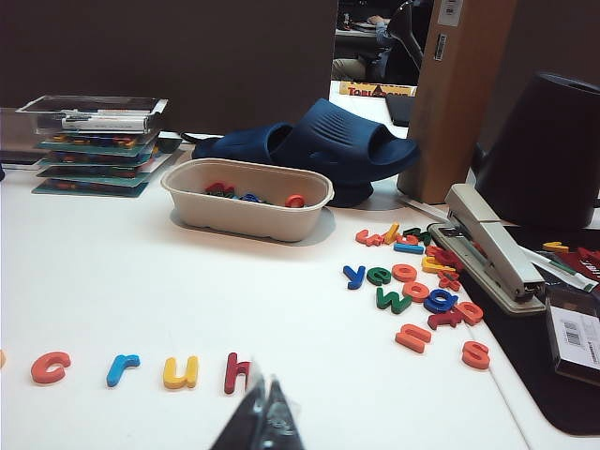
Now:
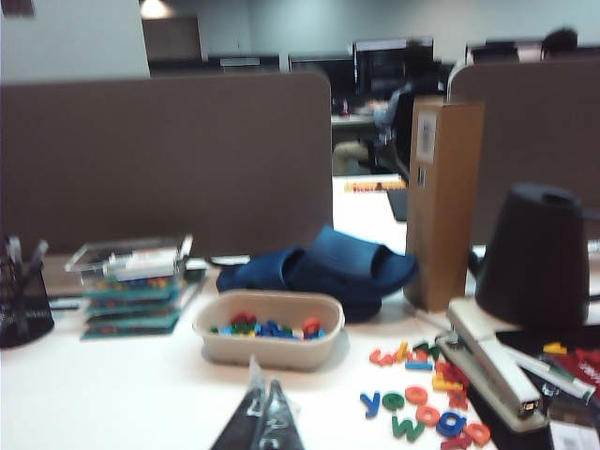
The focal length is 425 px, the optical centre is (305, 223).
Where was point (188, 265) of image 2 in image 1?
[162, 134]
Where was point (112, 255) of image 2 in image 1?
[75, 109]
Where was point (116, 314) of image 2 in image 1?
[75, 170]
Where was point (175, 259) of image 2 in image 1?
[146, 117]
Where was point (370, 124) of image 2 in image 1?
[371, 39]
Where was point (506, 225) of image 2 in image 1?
[525, 111]
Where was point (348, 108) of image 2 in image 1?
[349, 21]
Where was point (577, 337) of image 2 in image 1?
[578, 238]
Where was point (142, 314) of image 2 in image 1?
[105, 173]
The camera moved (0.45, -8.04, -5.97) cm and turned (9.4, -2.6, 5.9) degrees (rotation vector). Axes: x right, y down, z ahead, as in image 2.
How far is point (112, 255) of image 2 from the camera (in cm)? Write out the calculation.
Same point in image 1: (75, 109)
Lens distortion: small
With the camera's turn undone = (75, 109) rotated by (-9.4, 2.6, -5.9) degrees = (98, 205)
Parallax in y = 205 - 255 = -50 px
Pixels from centre = 205 - 223 = -18 px
Depth = (focal length * move down - pixels from centre * move ahead) / parallax = (425 * (-8.04) - (-18) * (-5.97)) / (-50) = (-3417 - 107.46) / (-50) = -3524.46 / (-50) = 70.5 cm
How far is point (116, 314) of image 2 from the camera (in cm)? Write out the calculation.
Same point in image 1: (75, 170)
Lens distortion: small
With the camera's turn undone = (75, 170) rotated by (-9.4, 2.6, -5.9) degrees = (99, 263)
Parallax in y = 263 - 314 = -51 px
Pixels from centre = 263 - 223 = 40 px
Depth = (focal length * move down - pixels from centre * move ahead) / parallax = (425 * (-8.04) - 40 * (-5.97)) / (-51) = (-3417 - (-238.8)) / (-51) = -3178.2 / (-51) = 62.3 cm
